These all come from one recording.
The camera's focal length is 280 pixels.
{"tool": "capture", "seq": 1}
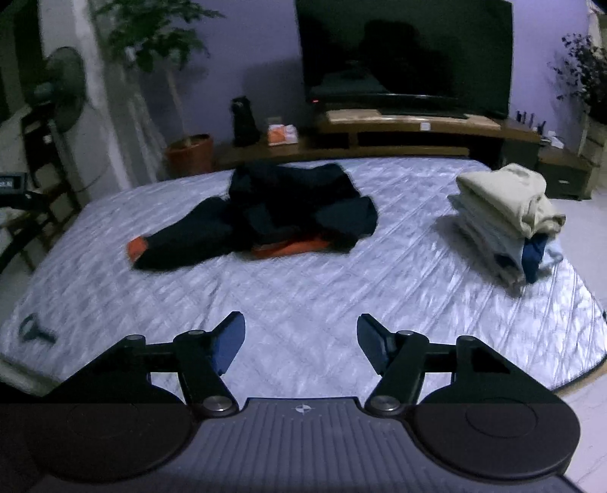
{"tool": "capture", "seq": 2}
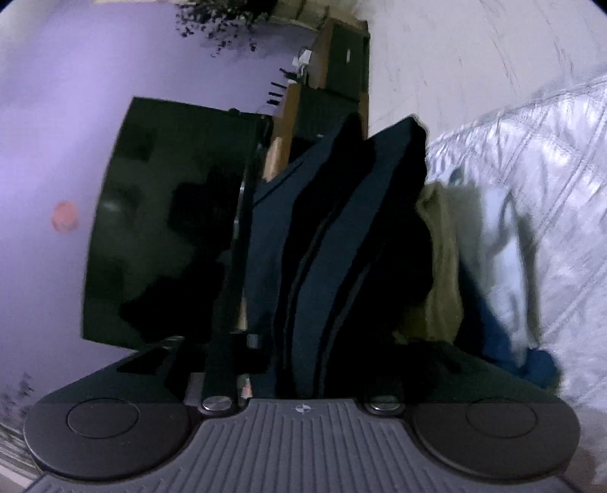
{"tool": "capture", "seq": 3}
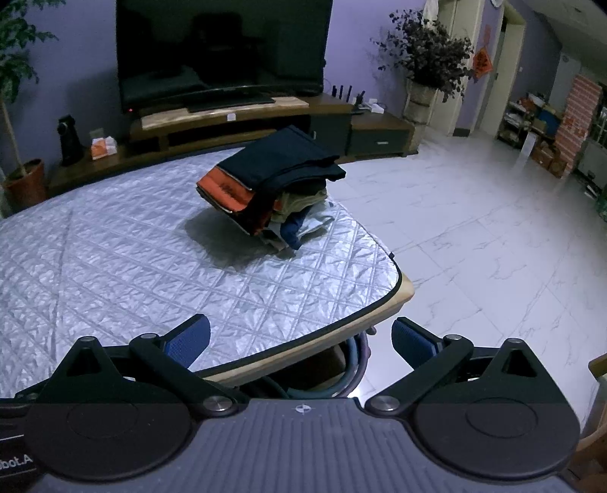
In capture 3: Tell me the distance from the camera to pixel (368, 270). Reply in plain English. The camera is separated from pixel (368, 270) by 53 centimeters.
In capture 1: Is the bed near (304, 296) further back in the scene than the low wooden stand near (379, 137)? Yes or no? no
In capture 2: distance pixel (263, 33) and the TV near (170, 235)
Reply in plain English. The distance from pixel (263, 33) to the TV near (170, 235) is 151 centimeters.
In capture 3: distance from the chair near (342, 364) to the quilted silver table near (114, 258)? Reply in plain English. The direct distance between the chair near (342, 364) and the quilted silver table near (114, 258) works out to 59 centimeters.
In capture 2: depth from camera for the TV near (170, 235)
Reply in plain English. The TV near (170, 235) has a depth from the camera of 109 centimeters.
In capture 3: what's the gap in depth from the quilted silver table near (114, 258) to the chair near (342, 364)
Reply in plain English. The depth offset of the chair near (342, 364) relative to the quilted silver table near (114, 258) is 20 centimeters.
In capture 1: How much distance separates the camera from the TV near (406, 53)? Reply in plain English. The z-distance from the camera to the TV near (406, 53) is 98 centimeters.
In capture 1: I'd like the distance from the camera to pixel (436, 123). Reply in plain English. The distance from the camera to pixel (436, 123) comes out to 105 centimeters.
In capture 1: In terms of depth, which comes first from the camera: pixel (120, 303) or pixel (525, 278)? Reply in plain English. Between pixel (120, 303) and pixel (525, 278), the one that comes first in depth is pixel (525, 278).
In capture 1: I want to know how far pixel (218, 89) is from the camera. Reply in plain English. Along the camera's viewing axis, pixel (218, 89) is 131 centimeters out.
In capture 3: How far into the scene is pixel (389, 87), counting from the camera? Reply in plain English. The camera sees pixel (389, 87) at a depth of 195 centimeters.
